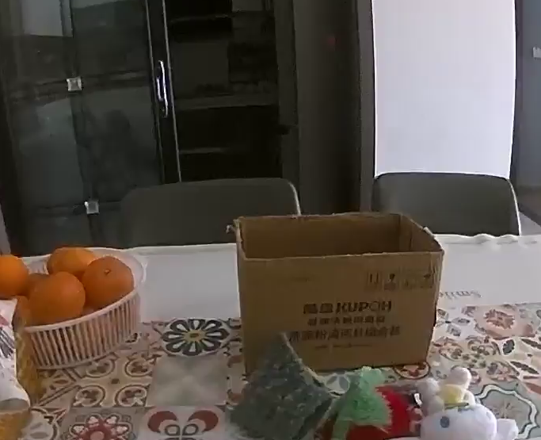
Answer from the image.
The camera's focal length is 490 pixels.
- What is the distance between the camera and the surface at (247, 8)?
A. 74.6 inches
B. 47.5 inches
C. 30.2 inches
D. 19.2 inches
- A
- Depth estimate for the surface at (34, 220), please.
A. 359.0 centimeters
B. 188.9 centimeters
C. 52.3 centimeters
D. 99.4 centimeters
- B
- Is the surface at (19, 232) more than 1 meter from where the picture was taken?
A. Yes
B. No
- A
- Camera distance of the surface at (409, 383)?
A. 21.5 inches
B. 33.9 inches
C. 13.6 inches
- A
